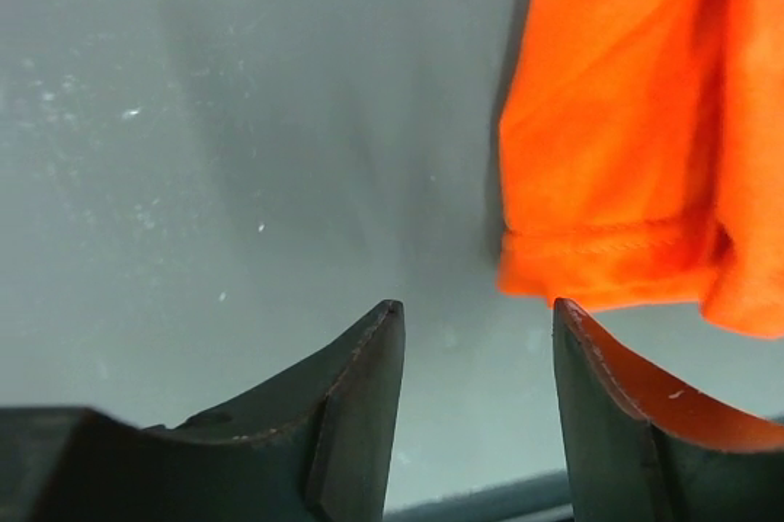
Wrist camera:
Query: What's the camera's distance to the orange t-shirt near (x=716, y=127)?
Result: 0.148 m
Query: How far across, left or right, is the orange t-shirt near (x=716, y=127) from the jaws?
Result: right by 0.062 m
